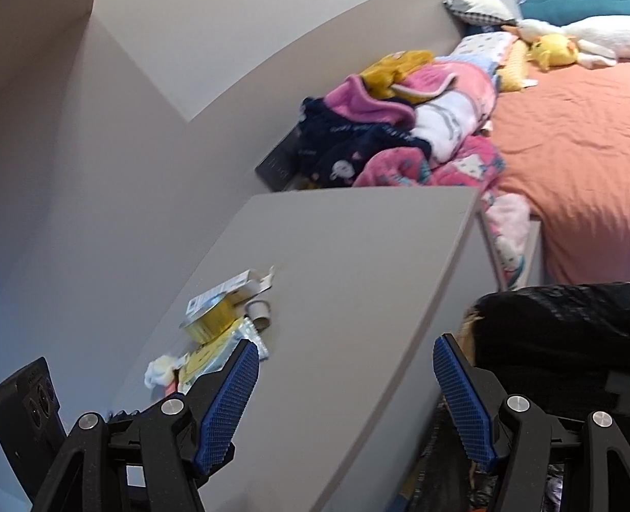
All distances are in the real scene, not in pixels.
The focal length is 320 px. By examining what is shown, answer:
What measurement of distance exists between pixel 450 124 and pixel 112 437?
75.9 centimetres

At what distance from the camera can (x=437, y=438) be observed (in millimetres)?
254

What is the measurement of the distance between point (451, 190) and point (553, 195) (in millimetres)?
426

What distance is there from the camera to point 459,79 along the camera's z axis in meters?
0.672

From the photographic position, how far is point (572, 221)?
50.3cm

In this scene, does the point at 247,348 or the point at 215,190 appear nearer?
the point at 247,348

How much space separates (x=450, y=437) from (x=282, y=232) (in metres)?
0.371

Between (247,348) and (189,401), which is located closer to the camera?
(189,401)

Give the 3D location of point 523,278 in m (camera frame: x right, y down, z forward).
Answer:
(0.392, 0.041, 0.498)

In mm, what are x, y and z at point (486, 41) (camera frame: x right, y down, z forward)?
(740, -985, 1009)

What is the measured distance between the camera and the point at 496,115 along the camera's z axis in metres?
0.799

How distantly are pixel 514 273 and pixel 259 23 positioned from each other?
30.66 inches

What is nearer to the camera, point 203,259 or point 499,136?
point 203,259

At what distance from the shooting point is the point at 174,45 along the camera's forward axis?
49.8cm

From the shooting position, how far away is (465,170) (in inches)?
22.79

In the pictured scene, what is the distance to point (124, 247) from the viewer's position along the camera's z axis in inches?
20.29

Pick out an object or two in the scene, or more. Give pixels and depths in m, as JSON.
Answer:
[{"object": "bin", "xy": [601, 328], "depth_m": 0.227}]

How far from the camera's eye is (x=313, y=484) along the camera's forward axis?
0.673 ft
